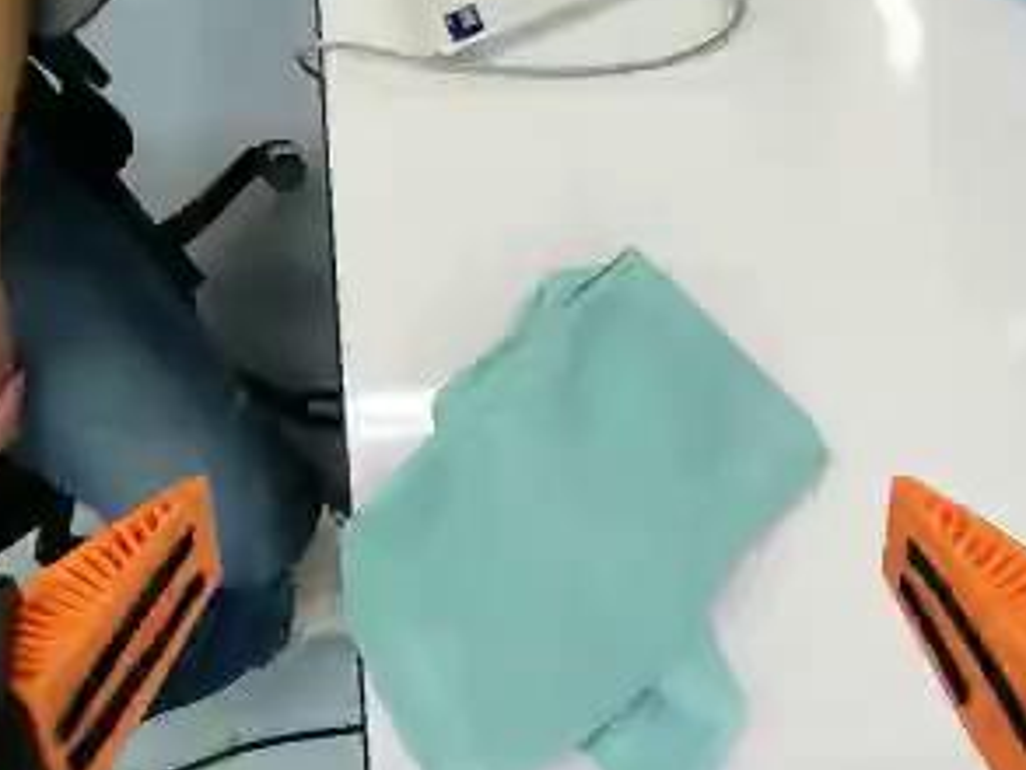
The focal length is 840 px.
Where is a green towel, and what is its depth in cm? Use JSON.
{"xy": [541, 568], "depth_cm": 36.1}
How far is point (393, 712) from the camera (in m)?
0.358
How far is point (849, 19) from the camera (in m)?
0.443
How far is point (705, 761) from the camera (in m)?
0.350
